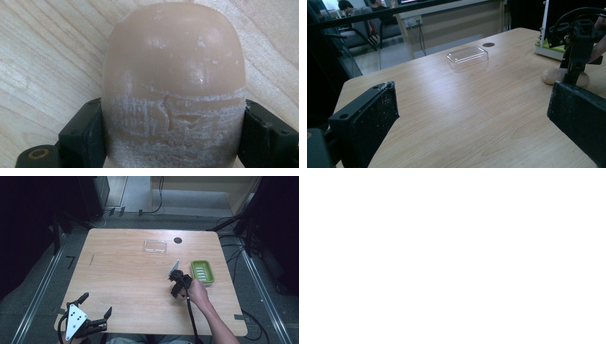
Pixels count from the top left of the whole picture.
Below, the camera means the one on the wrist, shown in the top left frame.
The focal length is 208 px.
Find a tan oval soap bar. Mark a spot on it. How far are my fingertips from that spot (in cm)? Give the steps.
Where the fingertips would meet: pixel (174, 117), depth ≈ 11.2 cm
Tan oval soap bar: pixel (173, 101), depth ≈ 6.5 cm
Ahead = object depth - fingertip depth = 6.5 - 11.2 = -4.7 cm
Right of the fingertips ≈ -0.4 cm
Down from the fingertips ≈ -0.8 cm
Distance = sqrt(ahead^2 + right^2 + down^2) = sqrt((-4.7)^2 + (-0.4)^2 + (-0.8)^2) = 4.8 cm
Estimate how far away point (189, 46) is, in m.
0.062
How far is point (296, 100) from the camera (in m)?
0.101
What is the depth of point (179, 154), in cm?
7.1
